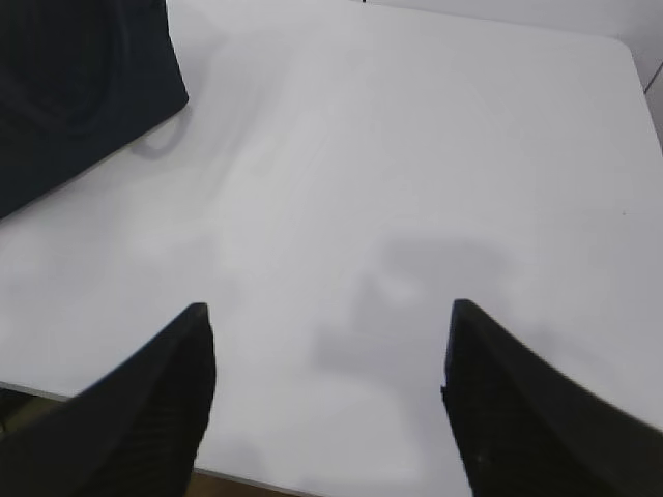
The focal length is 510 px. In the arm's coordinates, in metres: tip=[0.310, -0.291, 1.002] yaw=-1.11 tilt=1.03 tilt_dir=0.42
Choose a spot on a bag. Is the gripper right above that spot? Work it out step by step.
Bag: at (90, 78)
Where the gripper would land: (301, 492)
Error right in the picture ≈ -0.178 m
Error up in the picture ≈ 0.296 m
Picture right, in the arm's axes = (cos(yaw), sin(yaw)) = (cos(-1.11), sin(-1.11)) = (0.445, -0.896)
Picture up, in the arm's axes = (-sin(yaw), cos(yaw)) = (0.896, 0.445)
Move = error right × picture right + error up × picture up = -0.178 × (0.445, -0.896) + 0.296 × (0.896, 0.445) = (0.186, 0.291) m
Target = tip + move = (0.310, -0.291) + (0.186, 0.291) = (0.496, 0.000) m
Distance to move = √(0.186² + 0.291²) = 0.345 m
Lined up (within 0.02 m)? 0.345 ≥ 0.02, so no
